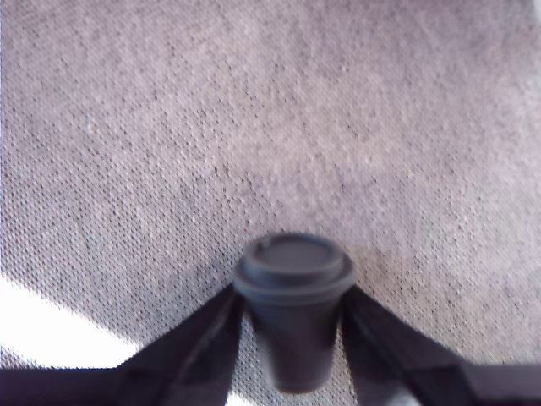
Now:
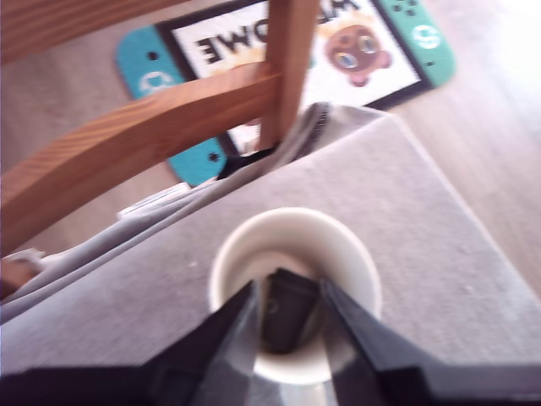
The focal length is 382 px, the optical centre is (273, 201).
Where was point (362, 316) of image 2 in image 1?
on the gripper
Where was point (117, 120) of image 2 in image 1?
out of view
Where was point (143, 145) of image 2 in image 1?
out of view
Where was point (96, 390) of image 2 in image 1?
on the gripper
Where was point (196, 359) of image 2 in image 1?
on the gripper
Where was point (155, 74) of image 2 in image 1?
out of view
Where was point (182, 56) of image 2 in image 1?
out of view
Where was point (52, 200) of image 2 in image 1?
out of view
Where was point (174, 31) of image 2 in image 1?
out of view
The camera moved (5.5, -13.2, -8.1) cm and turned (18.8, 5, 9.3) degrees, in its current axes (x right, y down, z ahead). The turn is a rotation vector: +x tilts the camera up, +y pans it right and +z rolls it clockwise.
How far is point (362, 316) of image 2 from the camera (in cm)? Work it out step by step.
Match in image 1: it moves with the camera, so can't triangulate
Estimated depth ≈ 10.0 cm
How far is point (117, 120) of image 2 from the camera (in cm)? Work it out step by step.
Match in image 1: out of view, so can't triangulate
Estimated depth ≈ 26.0 cm
